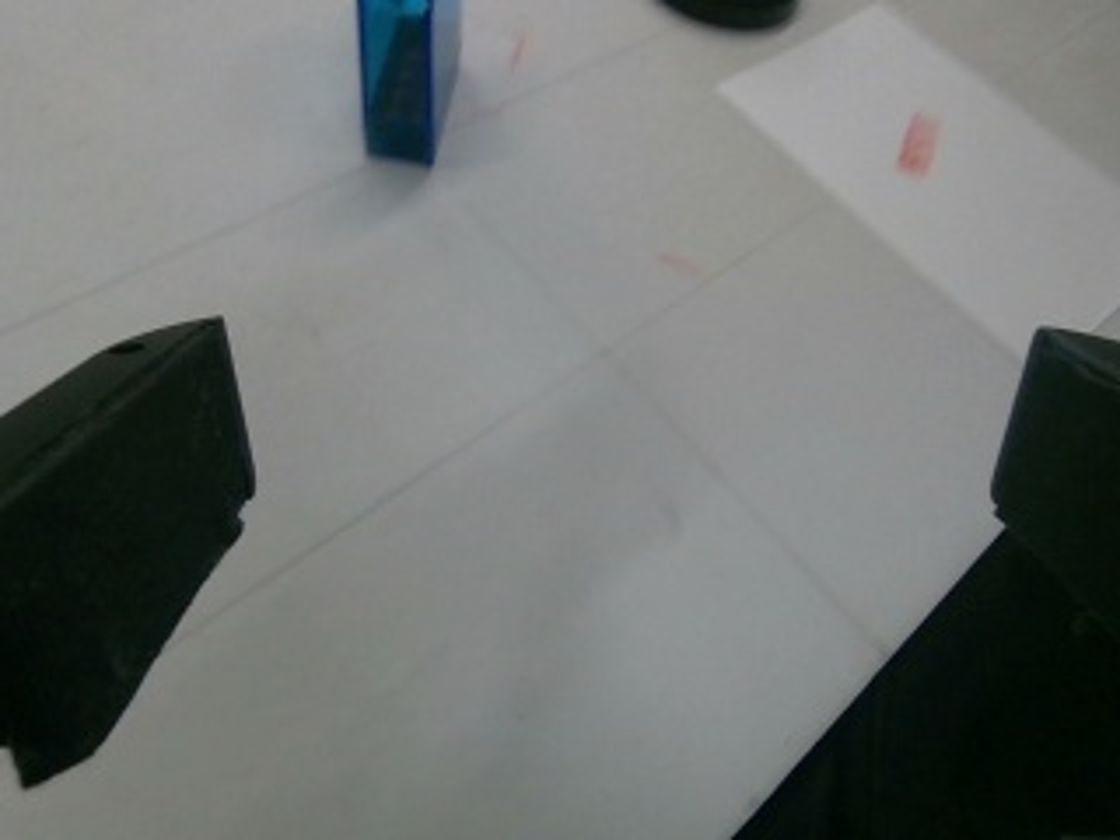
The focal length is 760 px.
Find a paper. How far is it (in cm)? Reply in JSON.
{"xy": [1009, 222], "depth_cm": 26.6}
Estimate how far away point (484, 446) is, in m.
0.19
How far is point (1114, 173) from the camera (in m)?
0.29
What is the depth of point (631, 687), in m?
0.17
